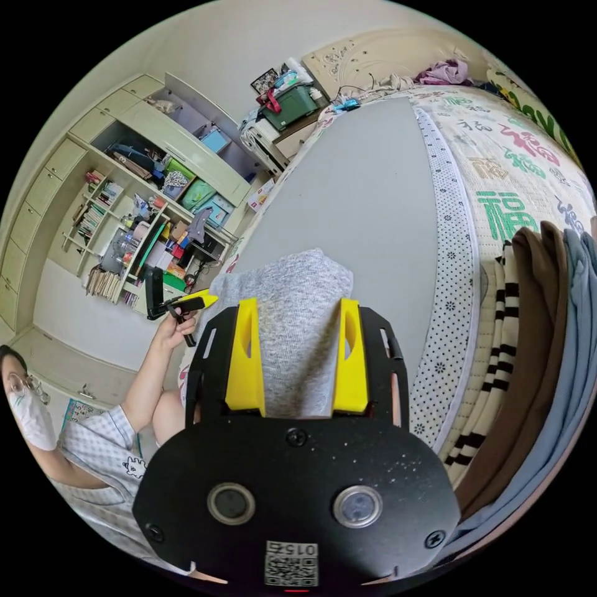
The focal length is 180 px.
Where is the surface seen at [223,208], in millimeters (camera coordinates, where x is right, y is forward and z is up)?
(-1007, 2040, 1285)

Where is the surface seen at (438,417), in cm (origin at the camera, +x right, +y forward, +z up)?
(11.7, 10.1, -9.5)

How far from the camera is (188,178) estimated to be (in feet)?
5.029

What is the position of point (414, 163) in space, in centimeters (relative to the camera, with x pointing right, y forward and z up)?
(23.0, 23.6, 28.0)

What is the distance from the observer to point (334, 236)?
0.887 ft

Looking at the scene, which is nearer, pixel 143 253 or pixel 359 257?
pixel 359 257

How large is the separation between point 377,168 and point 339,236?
216mm

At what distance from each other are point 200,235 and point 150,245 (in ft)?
2.441

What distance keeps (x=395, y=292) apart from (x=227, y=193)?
2.493m

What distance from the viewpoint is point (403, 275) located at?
0.177 metres

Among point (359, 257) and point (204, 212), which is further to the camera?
point (204, 212)

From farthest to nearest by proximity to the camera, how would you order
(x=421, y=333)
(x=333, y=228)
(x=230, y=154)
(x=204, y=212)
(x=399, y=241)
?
1. (x=230, y=154)
2. (x=204, y=212)
3. (x=333, y=228)
4. (x=399, y=241)
5. (x=421, y=333)

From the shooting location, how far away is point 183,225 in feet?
5.550

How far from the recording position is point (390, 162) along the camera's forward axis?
0.274 metres

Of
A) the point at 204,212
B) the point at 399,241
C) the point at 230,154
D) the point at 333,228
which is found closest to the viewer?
the point at 399,241

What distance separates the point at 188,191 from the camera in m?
1.632

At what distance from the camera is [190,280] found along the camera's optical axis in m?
2.307

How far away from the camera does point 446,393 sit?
10.6cm

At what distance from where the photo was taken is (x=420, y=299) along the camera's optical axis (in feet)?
0.507

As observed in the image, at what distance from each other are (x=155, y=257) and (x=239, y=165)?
5.830 ft

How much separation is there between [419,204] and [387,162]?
17.9 centimetres

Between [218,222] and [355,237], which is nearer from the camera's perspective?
[355,237]

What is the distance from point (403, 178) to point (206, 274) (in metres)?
2.370
